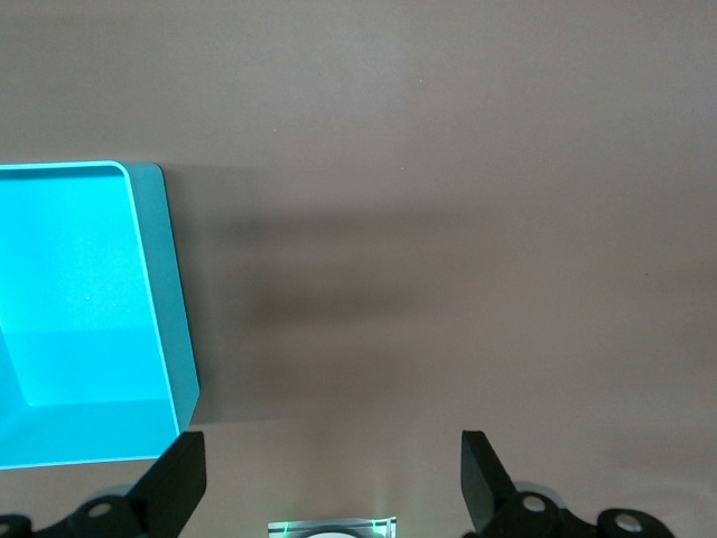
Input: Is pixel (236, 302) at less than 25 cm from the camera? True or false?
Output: false
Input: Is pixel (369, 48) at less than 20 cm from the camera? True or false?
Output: false
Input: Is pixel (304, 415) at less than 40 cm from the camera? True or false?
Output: false
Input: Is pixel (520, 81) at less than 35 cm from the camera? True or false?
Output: false
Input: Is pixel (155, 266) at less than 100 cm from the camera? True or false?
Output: true
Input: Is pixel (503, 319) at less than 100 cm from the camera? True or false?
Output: true
